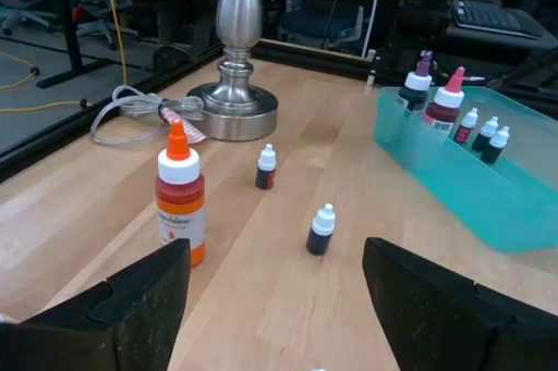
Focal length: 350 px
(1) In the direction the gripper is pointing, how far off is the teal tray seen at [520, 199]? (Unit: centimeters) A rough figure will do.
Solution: around 18 centimeters
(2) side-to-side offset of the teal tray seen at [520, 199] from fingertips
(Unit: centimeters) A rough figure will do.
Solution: right: 22 centimeters
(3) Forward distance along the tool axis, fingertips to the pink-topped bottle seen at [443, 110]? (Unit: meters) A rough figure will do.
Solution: around 0.30 meters
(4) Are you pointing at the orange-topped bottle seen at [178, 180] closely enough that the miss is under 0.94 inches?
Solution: nope
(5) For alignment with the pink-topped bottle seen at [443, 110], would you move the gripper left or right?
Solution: right
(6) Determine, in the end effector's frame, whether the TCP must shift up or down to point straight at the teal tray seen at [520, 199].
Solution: down
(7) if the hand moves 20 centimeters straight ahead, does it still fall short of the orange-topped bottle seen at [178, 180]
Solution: nope
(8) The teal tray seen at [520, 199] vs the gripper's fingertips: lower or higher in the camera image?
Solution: higher
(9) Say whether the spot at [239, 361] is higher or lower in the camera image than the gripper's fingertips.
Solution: lower
